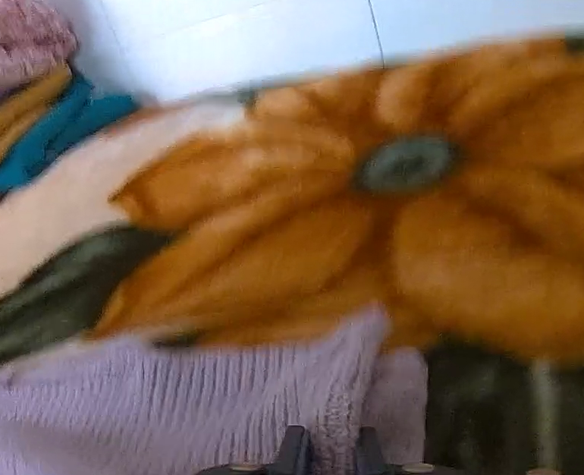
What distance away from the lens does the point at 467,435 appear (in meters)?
0.177

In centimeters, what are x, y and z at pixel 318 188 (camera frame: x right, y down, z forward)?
(1.9, -3.6, 41.2)

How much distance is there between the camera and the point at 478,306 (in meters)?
0.245

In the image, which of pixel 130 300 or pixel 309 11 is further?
pixel 309 11

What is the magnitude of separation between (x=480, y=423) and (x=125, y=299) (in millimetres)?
272

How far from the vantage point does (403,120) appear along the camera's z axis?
0.441 meters

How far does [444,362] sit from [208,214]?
268mm

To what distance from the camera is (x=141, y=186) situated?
19.82 inches

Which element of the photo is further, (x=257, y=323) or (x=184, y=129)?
(x=184, y=129)

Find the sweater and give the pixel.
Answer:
(47, 425)

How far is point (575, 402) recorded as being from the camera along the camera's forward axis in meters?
0.171

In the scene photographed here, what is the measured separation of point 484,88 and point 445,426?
332 millimetres

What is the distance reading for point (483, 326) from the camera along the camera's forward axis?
227mm

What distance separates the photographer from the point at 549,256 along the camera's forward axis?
0.277m

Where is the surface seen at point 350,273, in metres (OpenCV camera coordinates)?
(0.034, 0.021, 0.326)

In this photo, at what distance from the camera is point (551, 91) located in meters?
0.405

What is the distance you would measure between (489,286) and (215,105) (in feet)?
1.321
